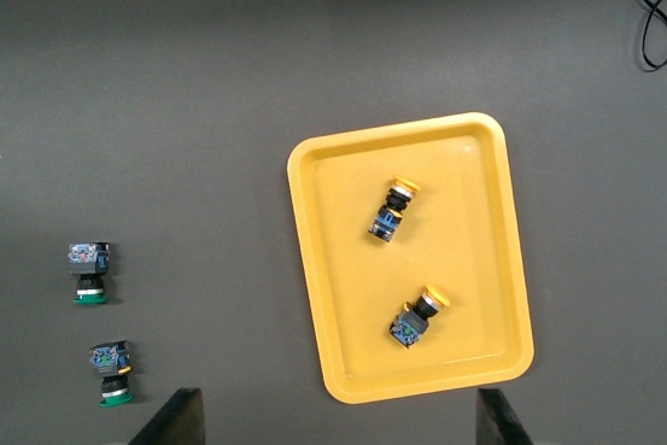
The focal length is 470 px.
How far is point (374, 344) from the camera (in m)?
0.608
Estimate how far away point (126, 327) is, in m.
0.617
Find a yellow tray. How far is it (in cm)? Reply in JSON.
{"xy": [456, 241], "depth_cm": 59.4}
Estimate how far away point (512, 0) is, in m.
0.572
